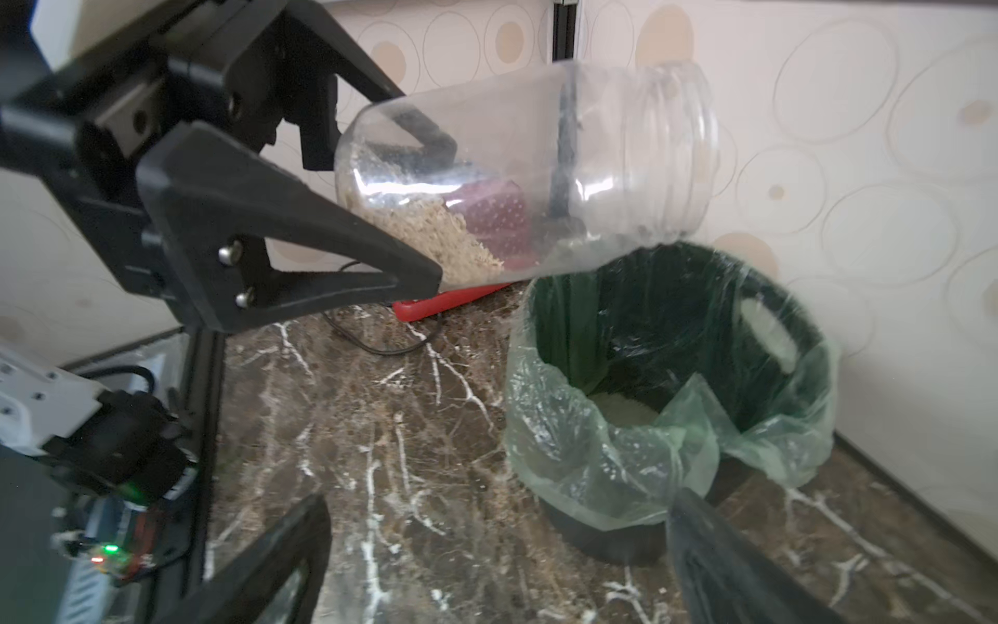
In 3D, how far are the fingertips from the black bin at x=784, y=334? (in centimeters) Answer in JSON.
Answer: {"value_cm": 26.5}
